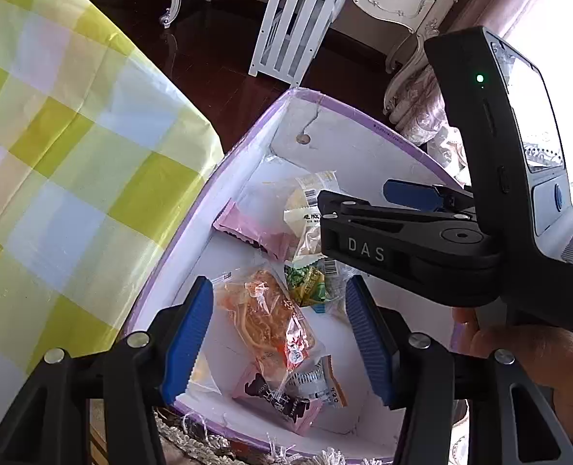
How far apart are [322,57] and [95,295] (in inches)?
61.28

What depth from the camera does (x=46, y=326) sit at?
122 millimetres

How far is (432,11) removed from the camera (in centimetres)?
80.2

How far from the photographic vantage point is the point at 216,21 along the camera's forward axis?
1.278 meters

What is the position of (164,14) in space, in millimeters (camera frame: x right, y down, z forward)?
(-595, -1052, 1077)

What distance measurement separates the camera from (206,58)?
1115 mm

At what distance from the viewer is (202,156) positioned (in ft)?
0.649

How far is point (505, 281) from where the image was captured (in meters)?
0.081

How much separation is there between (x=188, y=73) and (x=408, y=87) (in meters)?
0.934

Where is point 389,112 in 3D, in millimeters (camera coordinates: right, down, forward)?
(476, -543, 1230)

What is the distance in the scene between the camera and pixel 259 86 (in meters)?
1.120

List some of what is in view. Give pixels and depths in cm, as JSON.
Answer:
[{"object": "orange pack", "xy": [269, 323], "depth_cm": 25.8}, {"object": "box", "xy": [327, 130], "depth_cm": 33.5}]

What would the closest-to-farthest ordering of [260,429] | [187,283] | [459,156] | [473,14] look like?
[260,429], [187,283], [473,14], [459,156]

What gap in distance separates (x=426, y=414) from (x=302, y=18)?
1.117 meters

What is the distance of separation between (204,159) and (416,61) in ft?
3.892

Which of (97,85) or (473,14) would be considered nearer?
(97,85)

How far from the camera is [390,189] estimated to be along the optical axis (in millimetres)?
230

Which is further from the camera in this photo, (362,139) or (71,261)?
(362,139)
